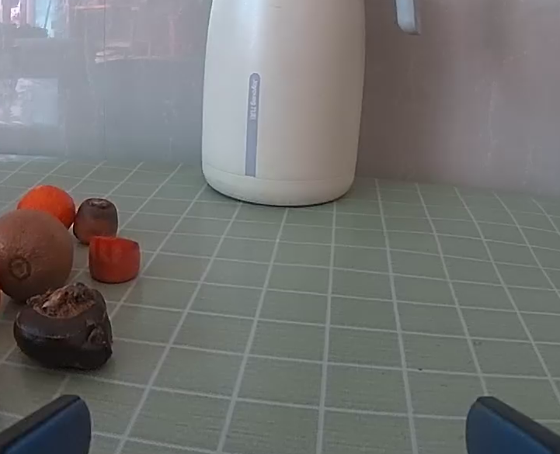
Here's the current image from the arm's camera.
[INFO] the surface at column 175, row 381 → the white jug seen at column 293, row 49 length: 25.9 centimetres
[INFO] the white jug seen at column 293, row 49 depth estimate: 40.3 centimetres
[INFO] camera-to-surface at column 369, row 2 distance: 50.1 centimetres
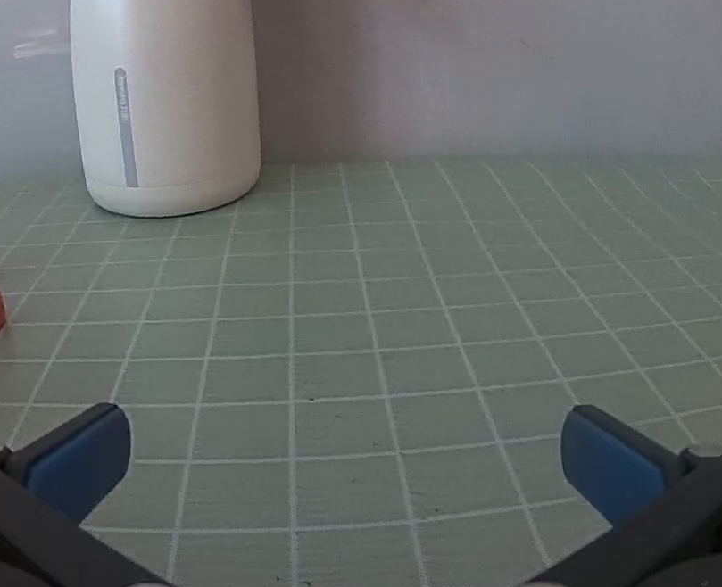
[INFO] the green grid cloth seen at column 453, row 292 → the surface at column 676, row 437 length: 14.0 centimetres
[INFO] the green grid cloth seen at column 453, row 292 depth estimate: 33.3 centimetres
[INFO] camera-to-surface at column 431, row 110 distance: 53.0 centimetres
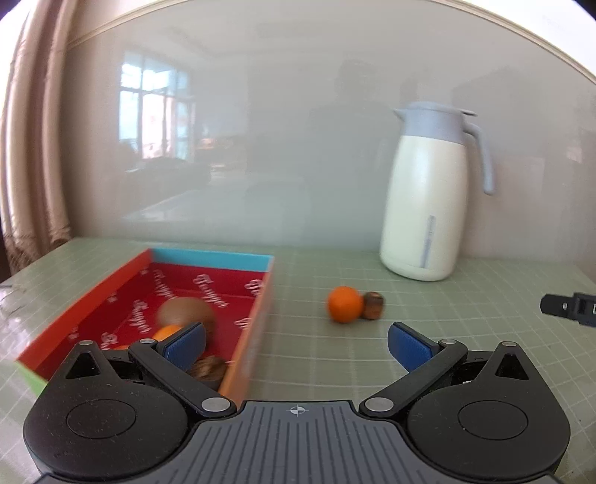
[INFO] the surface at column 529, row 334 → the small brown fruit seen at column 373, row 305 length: 21.8 centimetres
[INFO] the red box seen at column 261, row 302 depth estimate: 23.3 centimetres
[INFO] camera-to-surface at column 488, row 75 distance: 35.8 centimetres
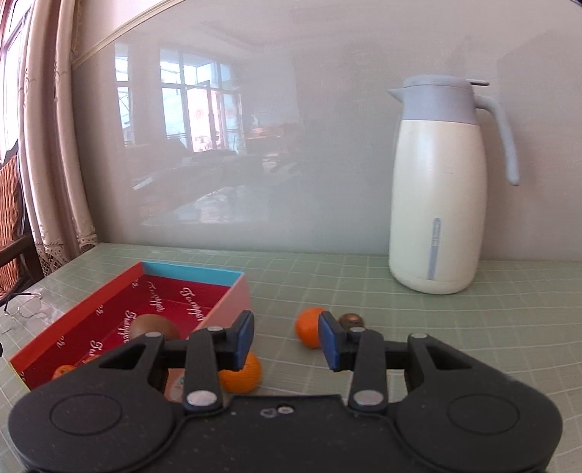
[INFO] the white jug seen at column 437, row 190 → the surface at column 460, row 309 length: 14.0 centimetres
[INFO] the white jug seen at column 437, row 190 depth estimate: 27.9 centimetres
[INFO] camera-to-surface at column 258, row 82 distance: 42.2 centimetres
